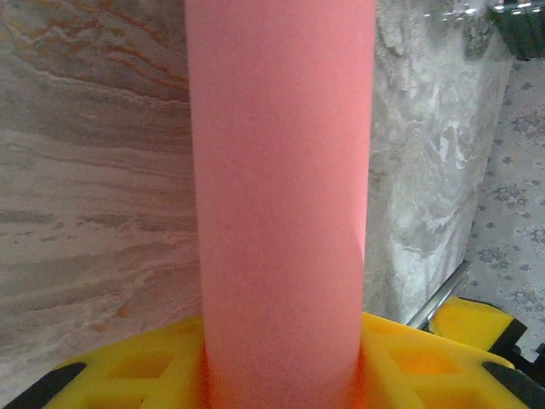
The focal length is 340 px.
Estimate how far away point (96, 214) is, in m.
0.096
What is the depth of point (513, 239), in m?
0.554
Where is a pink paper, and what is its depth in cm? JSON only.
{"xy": [281, 70], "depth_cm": 4.6}
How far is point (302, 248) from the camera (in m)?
0.052
